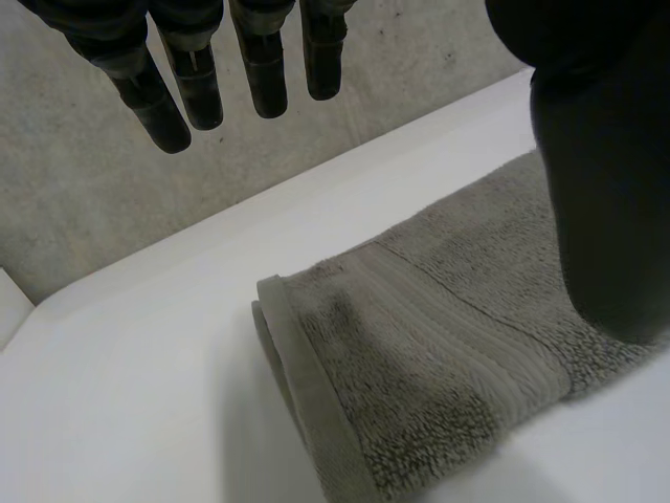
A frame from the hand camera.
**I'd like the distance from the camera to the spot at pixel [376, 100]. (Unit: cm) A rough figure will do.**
70 centimetres from the camera.

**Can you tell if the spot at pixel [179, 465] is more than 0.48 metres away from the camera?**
no

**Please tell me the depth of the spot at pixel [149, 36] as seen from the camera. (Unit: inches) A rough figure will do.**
Looks like 22 inches.

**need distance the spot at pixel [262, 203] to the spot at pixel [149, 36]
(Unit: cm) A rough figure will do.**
It comes to 27 centimetres.

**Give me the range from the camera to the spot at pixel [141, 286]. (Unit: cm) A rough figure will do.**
It's roughly 48 centimetres from the lens.

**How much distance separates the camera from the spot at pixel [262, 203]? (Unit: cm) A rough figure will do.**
61 centimetres from the camera.

